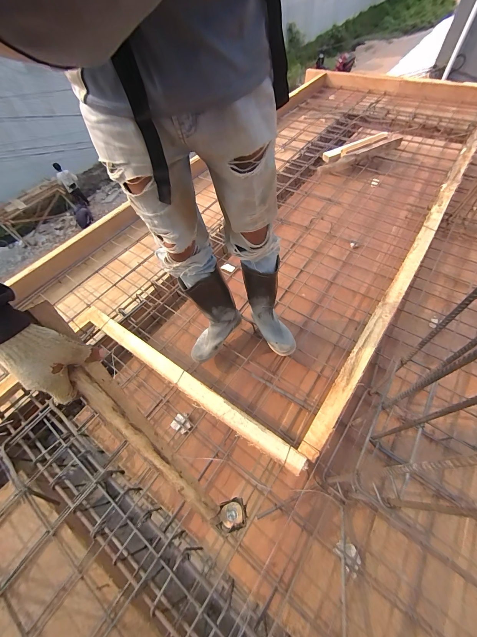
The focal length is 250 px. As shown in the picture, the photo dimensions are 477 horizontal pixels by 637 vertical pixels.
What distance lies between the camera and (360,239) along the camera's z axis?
1.441 meters

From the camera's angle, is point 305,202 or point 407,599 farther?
point 305,202

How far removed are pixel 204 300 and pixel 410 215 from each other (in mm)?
1475

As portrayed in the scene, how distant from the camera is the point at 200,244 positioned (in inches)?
25.89

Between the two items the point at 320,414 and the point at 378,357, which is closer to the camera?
the point at 320,414

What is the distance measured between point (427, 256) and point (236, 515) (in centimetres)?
142.8

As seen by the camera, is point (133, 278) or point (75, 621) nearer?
point (75, 621)

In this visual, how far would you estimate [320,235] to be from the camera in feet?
4.761

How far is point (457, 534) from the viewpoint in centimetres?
71.4

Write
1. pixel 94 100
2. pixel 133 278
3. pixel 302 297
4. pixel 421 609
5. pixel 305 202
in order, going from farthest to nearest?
pixel 305 202 > pixel 133 278 > pixel 302 297 > pixel 421 609 > pixel 94 100

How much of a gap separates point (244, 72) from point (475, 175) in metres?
2.086

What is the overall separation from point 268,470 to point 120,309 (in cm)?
92.1

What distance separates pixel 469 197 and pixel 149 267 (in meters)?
1.915

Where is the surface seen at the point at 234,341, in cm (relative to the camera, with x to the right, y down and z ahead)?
(-2.0, 10.3, 112.9)

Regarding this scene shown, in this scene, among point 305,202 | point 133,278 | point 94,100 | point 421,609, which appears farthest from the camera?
point 305,202

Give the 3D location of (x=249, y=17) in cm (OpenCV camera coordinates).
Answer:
(1.6, -43.4, 36.1)

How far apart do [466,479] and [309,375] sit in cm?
56.1

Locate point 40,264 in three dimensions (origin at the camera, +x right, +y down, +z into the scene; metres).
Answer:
(-1.084, -0.298, 1.370)

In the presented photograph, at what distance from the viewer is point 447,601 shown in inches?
25.93

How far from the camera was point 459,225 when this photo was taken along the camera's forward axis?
1444mm

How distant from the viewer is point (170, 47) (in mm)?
344

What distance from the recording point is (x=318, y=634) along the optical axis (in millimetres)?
626

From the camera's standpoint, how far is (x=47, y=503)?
0.803 m
